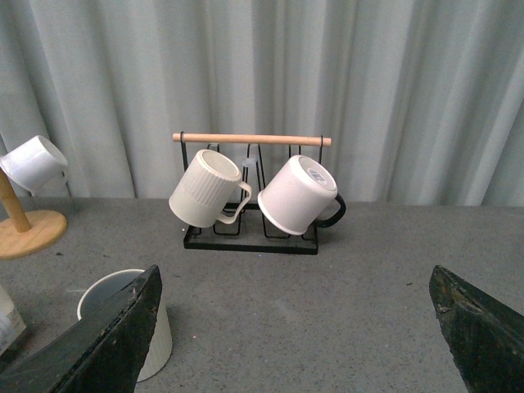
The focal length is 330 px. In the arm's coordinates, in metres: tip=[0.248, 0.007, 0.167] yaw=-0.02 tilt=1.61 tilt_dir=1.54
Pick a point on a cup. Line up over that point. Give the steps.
Cup: pixel (303, 188)
Going straight down, the gripper lands: below the image
Error right in the image ≈ 0.046 m
Error up in the image ≈ 0.325 m
Image right, in the arm's axes = (cos(yaw), sin(yaw)) = (cos(-0.02), sin(-0.02)) = (1.000, -0.020)
Image up, in the arm's axes = (-sin(yaw), cos(yaw)) = (0.020, 1.000)
Move = error right × image right + error up × image up = 0.046 × (1.000, -0.020) + 0.325 × (0.020, 1.000) = (0.052, 0.324) m
Target = tip + move = (0.248, 0.007) + (0.052, 0.324) = (0.300, 0.331) m
Length of the move = √(0.052² + 0.324²) = 0.328 m
Already lined up (within 0.02 m)? 0.328 ≥ 0.02, so no
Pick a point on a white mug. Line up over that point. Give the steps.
White mug: pixel (211, 178)
Going straight down, the gripper lands: below the image
Error right in the image ≈ -0.082 m
Error up in the image ≈ 0.343 m
Image right, in the arm's axes = (cos(yaw), sin(yaw)) = (cos(-0.02), sin(-0.02)) = (1.000, -0.020)
Image up, in the arm's axes = (-sin(yaw), cos(yaw)) = (0.020, 1.000)
Move = error right × image right + error up × image up = -0.082 × (1.000, -0.020) + 0.343 × (0.020, 1.000) = (-0.075, 0.345) m
Target = tip + move = (0.248, 0.007) + (-0.075, 0.345) = (0.173, 0.352) m
Length of the move = √((-0.075)² + 0.345²) = 0.353 m
Already lined up (within 0.02 m)? 0.353 ≥ 0.02, so no
